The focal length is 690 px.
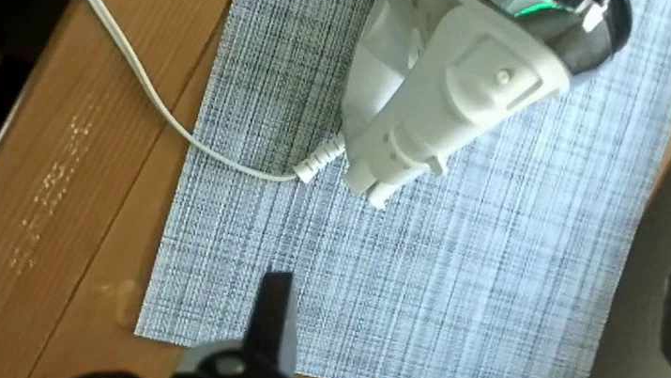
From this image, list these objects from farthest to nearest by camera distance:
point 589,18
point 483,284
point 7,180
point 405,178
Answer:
point 483,284, point 7,180, point 405,178, point 589,18

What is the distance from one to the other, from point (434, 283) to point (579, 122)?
0.159 m

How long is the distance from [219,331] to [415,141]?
0.236m

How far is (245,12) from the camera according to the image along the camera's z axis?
1.472ft

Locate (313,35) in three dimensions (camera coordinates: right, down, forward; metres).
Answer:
(-0.014, -0.101, 0.456)

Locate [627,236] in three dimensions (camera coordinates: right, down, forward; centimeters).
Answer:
(22.0, 3.6, 51.3)

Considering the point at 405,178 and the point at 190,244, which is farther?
the point at 190,244

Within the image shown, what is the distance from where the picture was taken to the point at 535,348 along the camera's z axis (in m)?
0.501

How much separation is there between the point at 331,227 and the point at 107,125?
161 millimetres

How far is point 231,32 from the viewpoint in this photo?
44.9 centimetres

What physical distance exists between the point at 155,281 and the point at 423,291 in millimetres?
185

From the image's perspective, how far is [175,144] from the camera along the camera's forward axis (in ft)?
1.495

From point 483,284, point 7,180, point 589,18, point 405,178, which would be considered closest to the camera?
point 589,18

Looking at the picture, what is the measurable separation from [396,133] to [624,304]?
15.03 inches

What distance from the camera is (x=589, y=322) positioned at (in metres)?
0.506

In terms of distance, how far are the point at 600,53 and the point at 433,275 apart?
26.5 centimetres

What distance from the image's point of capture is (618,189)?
510 millimetres

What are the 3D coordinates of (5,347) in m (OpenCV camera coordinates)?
(-0.214, 0.103, 0.449)

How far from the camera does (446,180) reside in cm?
48.4

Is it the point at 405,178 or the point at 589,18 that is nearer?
the point at 589,18

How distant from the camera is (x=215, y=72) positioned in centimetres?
45.1

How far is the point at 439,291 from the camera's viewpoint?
489mm

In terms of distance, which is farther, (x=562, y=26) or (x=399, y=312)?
(x=399, y=312)
